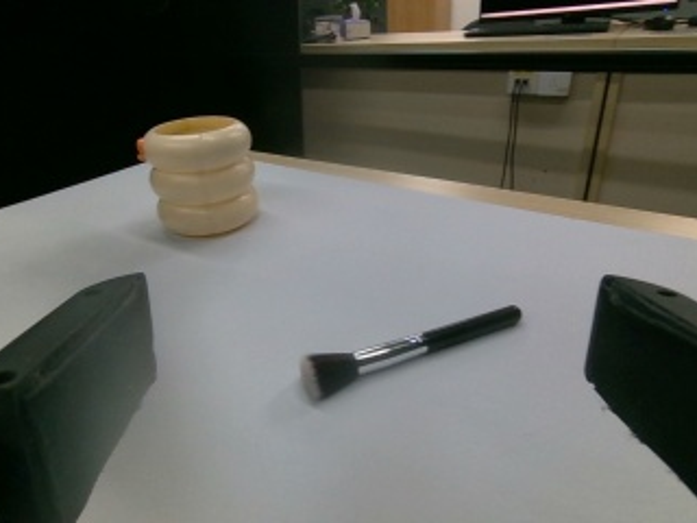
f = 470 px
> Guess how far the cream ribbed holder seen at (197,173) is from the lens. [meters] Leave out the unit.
0.427
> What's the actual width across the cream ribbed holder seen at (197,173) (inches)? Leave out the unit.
3.8
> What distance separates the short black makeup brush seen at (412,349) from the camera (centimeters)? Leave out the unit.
27.8
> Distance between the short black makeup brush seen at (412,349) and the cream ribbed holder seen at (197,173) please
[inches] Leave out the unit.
10.2
